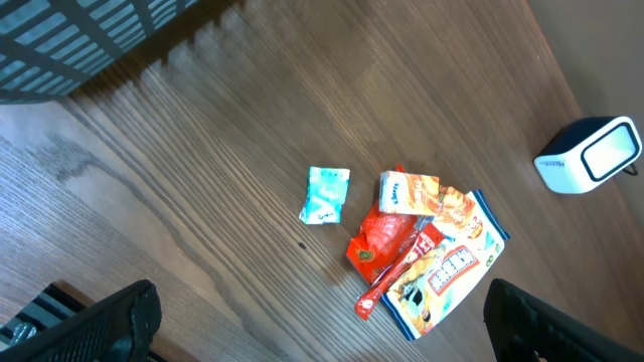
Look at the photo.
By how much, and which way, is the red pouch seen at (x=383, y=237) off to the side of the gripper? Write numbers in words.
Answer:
right: three inches
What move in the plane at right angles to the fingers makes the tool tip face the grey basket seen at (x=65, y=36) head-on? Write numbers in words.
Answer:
left: six inches, up: three inches
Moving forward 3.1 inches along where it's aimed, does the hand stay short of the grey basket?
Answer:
yes
